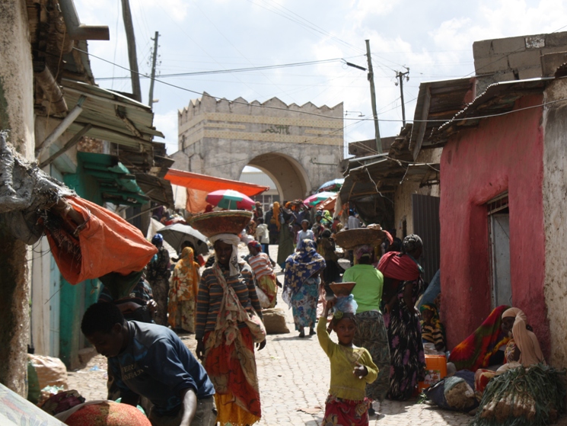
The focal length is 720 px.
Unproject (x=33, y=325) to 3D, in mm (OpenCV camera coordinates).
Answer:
(-2780, 1251, 8020)

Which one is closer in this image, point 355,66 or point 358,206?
point 358,206

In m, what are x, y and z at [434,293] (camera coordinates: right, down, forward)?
(2.42, 1.29, 11.45)

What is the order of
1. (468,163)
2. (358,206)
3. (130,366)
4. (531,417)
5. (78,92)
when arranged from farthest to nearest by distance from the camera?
(358,206)
(468,163)
(78,92)
(531,417)
(130,366)

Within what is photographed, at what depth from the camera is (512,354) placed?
681 cm

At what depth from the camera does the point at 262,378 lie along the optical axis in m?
9.14

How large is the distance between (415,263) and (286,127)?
91.6 feet

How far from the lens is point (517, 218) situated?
25.2 ft

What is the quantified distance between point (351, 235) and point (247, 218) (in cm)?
169

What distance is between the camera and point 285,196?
3938 cm

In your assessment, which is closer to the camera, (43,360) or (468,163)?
(43,360)

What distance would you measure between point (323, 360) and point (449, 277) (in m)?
2.18

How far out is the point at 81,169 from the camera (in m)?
10.5

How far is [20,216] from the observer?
4.24 metres

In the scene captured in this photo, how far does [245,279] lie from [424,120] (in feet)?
13.2

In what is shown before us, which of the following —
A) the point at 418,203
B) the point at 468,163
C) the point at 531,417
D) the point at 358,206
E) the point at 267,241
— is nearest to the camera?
the point at 531,417

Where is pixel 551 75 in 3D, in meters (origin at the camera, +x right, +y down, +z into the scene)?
(2.86, -1.46, 7.65)

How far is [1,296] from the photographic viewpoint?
180 inches

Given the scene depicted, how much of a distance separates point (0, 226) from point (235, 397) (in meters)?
2.77

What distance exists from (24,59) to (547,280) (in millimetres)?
4982

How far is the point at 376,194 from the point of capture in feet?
64.0

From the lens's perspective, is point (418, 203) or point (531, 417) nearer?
point (531, 417)

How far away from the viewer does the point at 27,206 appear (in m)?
3.87
